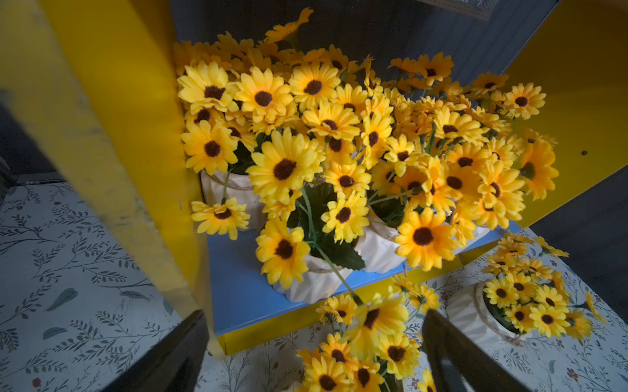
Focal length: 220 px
Input: How far do the arm's fingertips sit from the sunflower pot near (469, 315)? (Unit: centimetres)
Output: About 39.4cm.
Input: Identify whether the blue board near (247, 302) is left or right of the gripper in the image.
Output: Left.
Input: How far are you from the twine near (513, 340)? Measure from the fingertips. (Unit: centimetres)
Output: About 40.8cm.
Input: How far ahead, along the approach direction, is the blue board from the gripper fingers? (Unit: centimetres)
Output: About 8.4cm.
